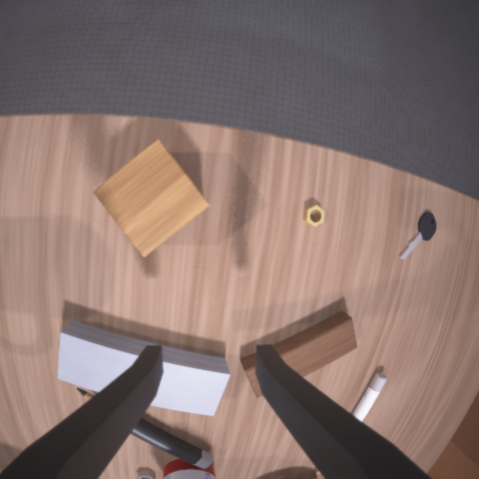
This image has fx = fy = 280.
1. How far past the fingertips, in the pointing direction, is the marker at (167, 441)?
Something like 4.8 cm.
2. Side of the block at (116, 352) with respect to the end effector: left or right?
Confirmed: left.
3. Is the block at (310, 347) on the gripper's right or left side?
Right.
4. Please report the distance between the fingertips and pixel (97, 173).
Estimated at 12.9 cm.
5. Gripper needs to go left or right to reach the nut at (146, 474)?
I'm going with left.
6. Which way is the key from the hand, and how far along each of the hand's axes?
Move 18.6 cm right, 6.3 cm up and 6.3 cm forward.
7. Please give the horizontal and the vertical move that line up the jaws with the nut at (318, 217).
The offset is 7.5 cm right and 7.4 cm up.
